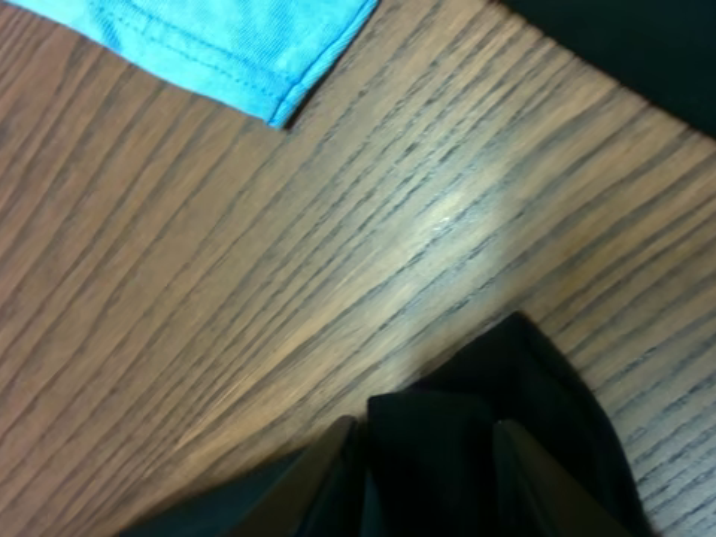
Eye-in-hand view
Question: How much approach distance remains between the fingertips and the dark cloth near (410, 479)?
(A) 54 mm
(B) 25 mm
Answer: (B) 25 mm

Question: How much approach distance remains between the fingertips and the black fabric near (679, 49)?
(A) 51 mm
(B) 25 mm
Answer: (A) 51 mm

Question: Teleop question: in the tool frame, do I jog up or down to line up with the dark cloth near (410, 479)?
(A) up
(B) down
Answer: (B) down

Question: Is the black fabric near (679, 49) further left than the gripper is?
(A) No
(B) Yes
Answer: (A) No

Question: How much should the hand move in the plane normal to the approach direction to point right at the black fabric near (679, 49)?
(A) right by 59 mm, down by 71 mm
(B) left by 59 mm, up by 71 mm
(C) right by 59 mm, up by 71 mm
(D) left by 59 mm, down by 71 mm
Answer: (C) right by 59 mm, up by 71 mm

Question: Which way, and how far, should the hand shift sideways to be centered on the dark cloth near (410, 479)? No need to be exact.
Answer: Left by 4 mm.

